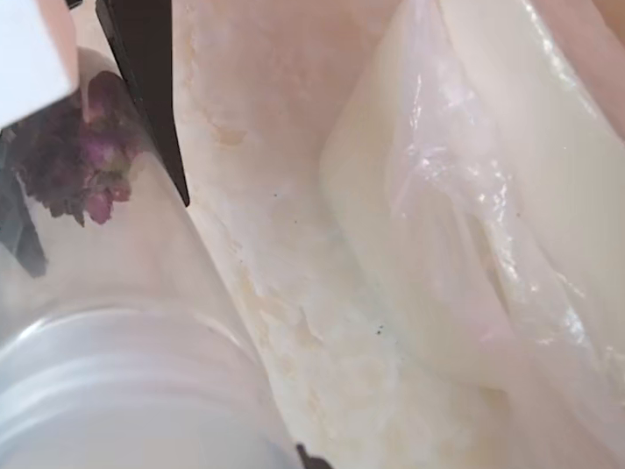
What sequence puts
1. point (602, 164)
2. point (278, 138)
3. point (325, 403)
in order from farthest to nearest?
point (278, 138) > point (325, 403) > point (602, 164)

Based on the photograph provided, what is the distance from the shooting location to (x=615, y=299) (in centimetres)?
21.2

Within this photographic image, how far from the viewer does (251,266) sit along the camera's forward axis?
1.409 ft

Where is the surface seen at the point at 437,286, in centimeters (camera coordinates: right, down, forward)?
(4.1, 1.6, 24.7)

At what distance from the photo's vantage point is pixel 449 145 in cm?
21.8

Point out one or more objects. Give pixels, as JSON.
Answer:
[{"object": "tea", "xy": [82, 153]}]

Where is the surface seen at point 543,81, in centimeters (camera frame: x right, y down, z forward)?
(6.2, -4.2, 19.6)

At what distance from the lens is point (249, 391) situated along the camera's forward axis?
3.38 inches

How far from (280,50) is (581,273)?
31.0 centimetres

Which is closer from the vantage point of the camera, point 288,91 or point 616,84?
point 616,84

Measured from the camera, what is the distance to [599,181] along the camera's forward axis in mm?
198

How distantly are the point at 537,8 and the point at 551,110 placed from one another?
28mm

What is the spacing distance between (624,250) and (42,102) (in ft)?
0.561

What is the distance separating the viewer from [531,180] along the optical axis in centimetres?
21.3

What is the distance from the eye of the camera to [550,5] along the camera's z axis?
197 mm

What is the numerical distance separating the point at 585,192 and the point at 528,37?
4.4 centimetres

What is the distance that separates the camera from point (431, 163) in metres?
0.219

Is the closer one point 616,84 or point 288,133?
point 616,84
